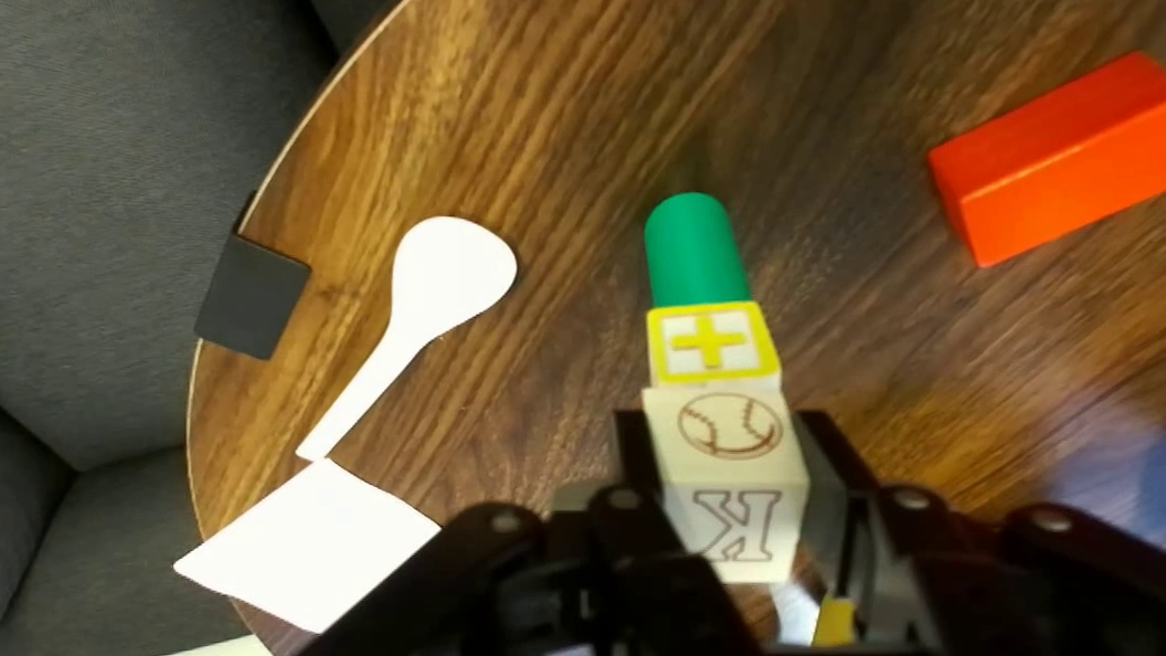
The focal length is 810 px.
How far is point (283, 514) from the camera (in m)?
0.368
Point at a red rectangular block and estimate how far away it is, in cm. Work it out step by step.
Location: (1067, 164)
Edges: (1045, 94), (1099, 219)
Size in the image = √((1099 - 1045)² + (219 - 94)²) = 136 px
Real size ≈ 3.9 cm
Distance from the camera = focal length · real size / size in the image = 810 · 3.9 / 136 = 23.2 cm
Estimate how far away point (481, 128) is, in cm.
24.1
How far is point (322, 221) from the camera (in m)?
0.263
